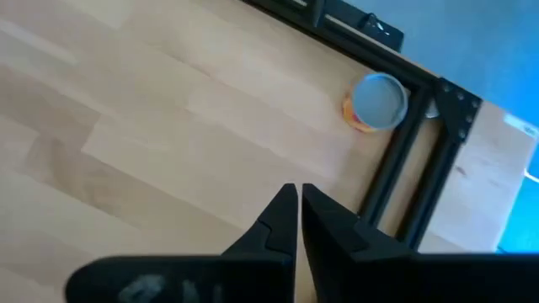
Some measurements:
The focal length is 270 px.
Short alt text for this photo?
Robot gripper above a wooden tabletop
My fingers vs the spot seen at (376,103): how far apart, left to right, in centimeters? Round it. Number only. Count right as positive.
11
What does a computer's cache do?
It keeps frequently used data close at hand so it can be accessed faster.
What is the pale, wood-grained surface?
A wooden tabletop
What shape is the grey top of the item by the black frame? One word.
Round
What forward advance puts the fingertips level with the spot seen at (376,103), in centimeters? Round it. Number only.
21
